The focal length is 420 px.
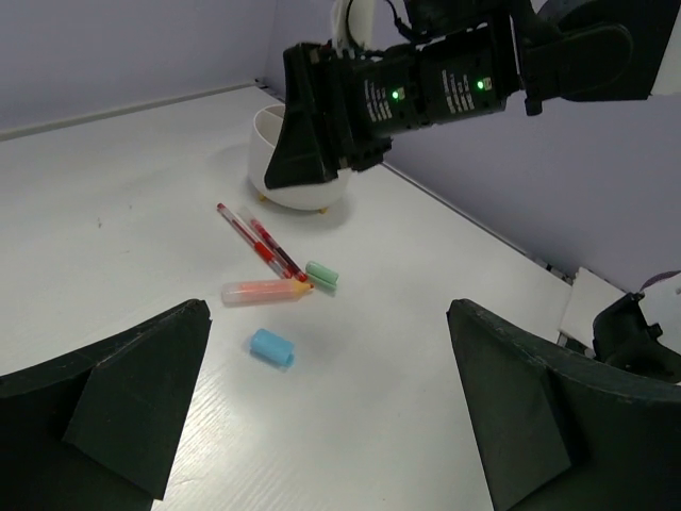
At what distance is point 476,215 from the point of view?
0.772m

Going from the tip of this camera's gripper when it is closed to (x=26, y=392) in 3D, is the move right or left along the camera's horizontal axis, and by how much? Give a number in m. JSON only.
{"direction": "left", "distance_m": 0.047}

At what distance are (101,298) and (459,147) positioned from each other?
1.968 ft

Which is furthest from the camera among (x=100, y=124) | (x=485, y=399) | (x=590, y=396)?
(x=100, y=124)

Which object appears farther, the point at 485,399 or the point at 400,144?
the point at 400,144

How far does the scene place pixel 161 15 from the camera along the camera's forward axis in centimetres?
63.3

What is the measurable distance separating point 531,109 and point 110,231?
0.438 m

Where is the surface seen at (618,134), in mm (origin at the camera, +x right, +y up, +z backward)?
(397, 183, -594)

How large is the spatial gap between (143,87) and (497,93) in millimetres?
626

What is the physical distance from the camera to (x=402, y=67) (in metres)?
0.277

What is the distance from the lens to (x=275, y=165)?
1.158 feet

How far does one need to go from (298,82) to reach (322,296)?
0.259 meters

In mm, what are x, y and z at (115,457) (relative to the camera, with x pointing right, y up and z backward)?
(-49, -42, -89)

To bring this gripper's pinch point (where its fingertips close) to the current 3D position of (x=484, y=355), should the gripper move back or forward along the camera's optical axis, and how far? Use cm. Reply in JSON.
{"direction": "back", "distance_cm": 3.8}

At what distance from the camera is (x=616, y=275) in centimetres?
68.4

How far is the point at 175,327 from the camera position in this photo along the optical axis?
12.0cm

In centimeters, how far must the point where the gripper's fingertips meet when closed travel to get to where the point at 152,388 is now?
6.3

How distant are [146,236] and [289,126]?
250mm

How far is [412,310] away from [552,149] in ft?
1.194

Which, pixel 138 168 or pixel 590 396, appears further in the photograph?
pixel 138 168

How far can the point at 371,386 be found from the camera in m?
0.424

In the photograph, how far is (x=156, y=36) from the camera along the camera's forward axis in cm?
64.6

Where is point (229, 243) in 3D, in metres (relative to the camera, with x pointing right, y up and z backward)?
(-0.139, 0.022, -0.508)

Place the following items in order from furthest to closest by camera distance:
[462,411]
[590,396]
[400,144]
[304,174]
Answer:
[400,144] > [462,411] > [304,174] > [590,396]

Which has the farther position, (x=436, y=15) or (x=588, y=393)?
(x=436, y=15)

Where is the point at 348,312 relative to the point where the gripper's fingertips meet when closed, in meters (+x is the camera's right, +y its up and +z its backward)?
(0.012, -0.043, -0.338)

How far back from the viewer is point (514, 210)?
2.391 ft
